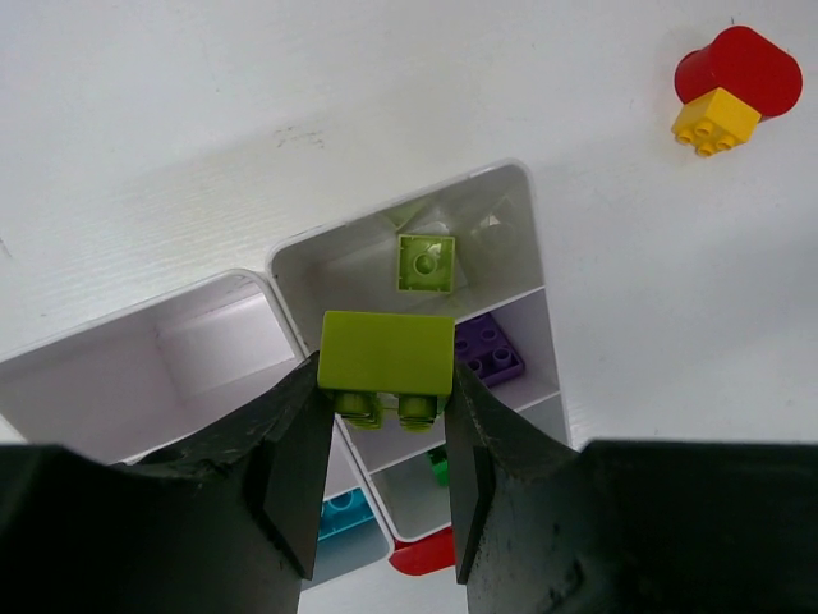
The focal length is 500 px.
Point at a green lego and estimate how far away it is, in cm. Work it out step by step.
Position in the image: (396, 354)
Edge pixels: (318, 368), (452, 375)
Apparent span = √((452 − 318)² + (375 − 368)²) = 134 px
Actual span ≈ 3.2 cm
Depth = focal length × actual span ÷ apparent span = 500 × 3.2 ÷ 134 = 11.9 cm
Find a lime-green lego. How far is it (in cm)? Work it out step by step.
Position in the image: (424, 256)
Edge pixels: (399, 262), (454, 264)
Apparent span = √((454 − 399)² + (264 − 262)²) = 55 px
Actual span ≈ 3.2 cm
Depth = focal length × actual span ÷ apparent span = 500 × 3.2 ÷ 55 = 29.1 cm
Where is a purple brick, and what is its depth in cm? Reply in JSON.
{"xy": [483, 348], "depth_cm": 26.5}
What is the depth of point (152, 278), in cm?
28.5
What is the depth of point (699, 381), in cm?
32.9
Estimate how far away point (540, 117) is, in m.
0.307
